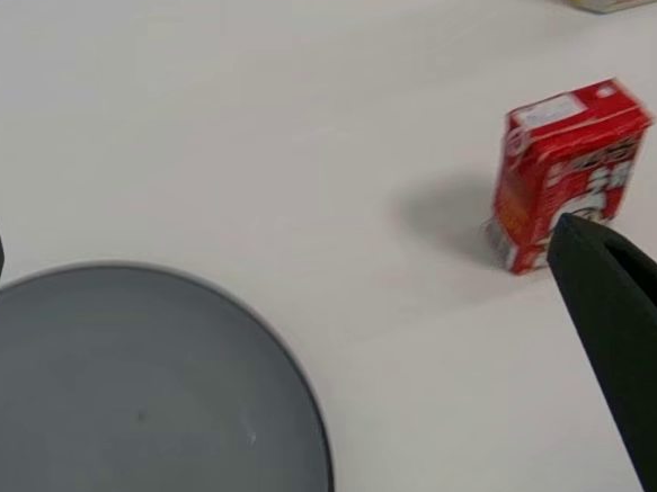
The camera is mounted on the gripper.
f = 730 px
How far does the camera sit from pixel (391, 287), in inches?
14.5 inches

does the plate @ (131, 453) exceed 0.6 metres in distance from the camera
No

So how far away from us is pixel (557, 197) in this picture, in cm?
32.7 centimetres

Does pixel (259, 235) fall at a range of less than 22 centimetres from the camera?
No

